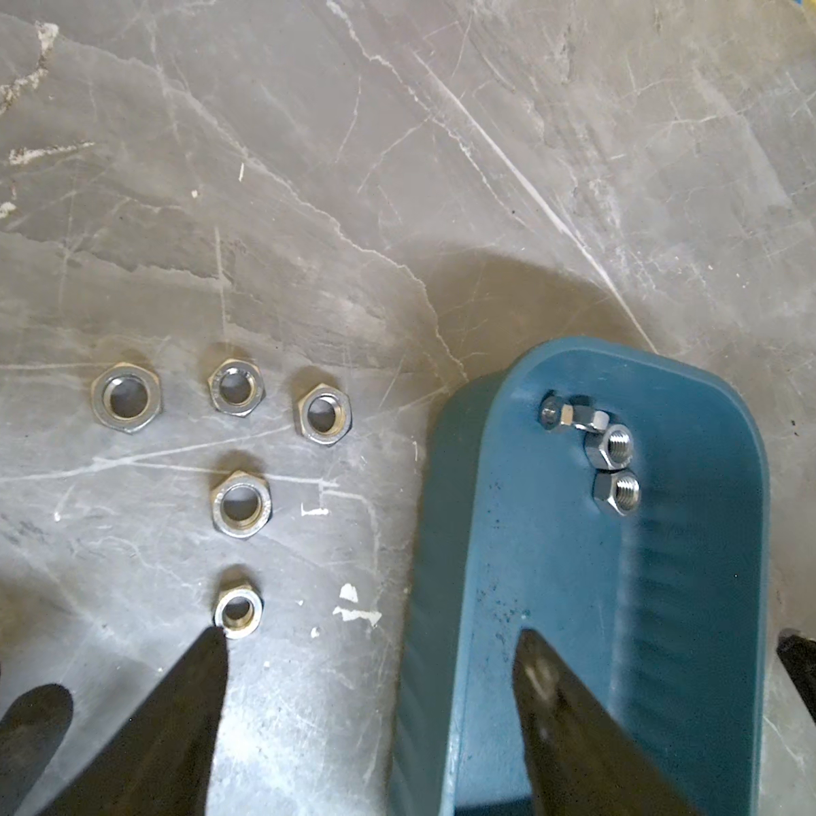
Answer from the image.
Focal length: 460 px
With a horizontal ruler's zero at the left edge of the photo, which has the smaller reading, the small nut at column 326, row 406 or the hex nut at column 615, row 491?
the small nut

In the horizontal range covered by the small nut at column 326, row 406 and the hex nut at column 615, row 491, is the small nut at column 326, row 406 at the right or left end?
left

